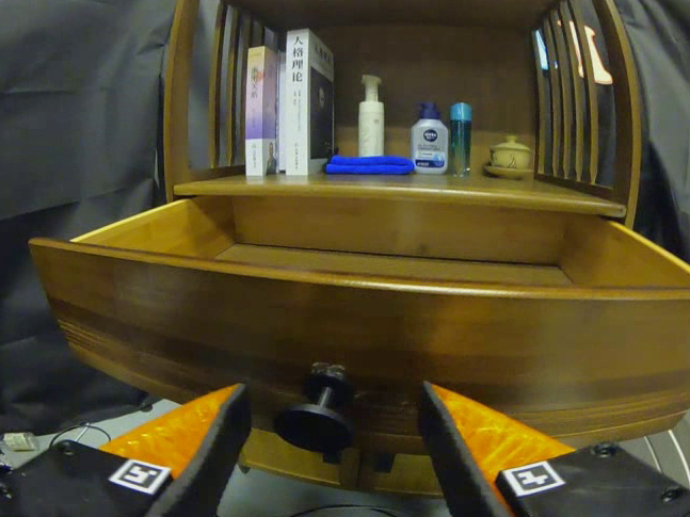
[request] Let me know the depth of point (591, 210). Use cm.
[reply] ~29.8 cm
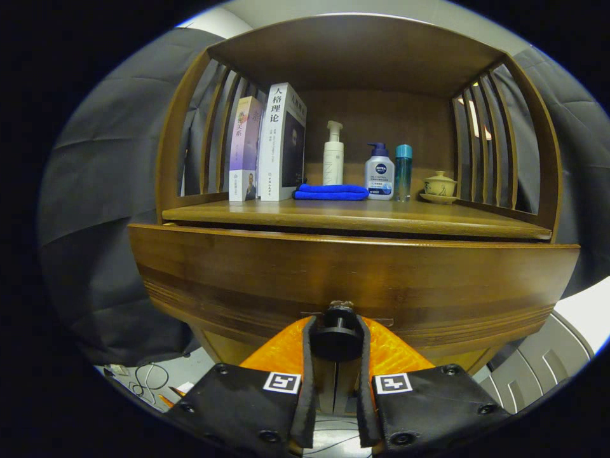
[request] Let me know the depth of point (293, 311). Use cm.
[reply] ~16.9 cm
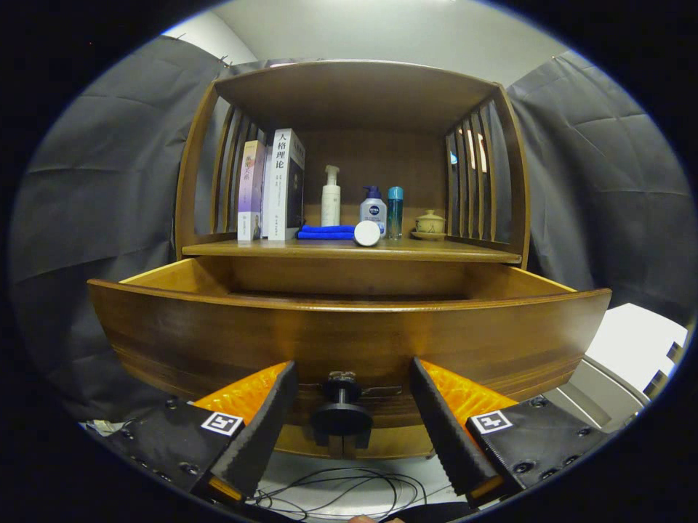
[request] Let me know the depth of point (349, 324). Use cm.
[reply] ~13.4 cm
